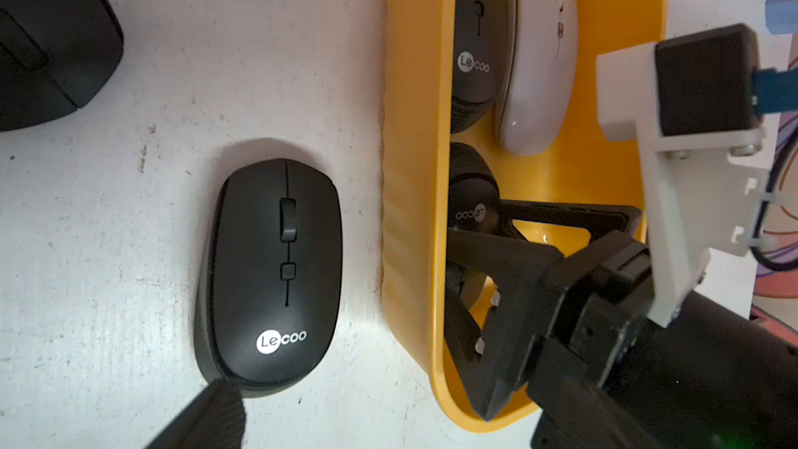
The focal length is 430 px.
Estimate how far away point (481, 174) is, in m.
0.224
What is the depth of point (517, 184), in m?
0.285
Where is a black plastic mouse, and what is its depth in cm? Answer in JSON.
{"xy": [482, 3], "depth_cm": 21.1}
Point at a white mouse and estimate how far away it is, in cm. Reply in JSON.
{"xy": [533, 101], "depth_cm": 24.8}
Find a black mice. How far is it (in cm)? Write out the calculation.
Pixel: (271, 275)
Edges: (204, 269), (340, 285)
Apparent span = √((340 - 204)² + (285 - 269)²) = 137 px
Physical span ≈ 5.6 cm
Depth = focal length · physical span / apparent span = 430 · 5.6 / 137 = 17.6 cm
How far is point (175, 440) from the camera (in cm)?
7.4
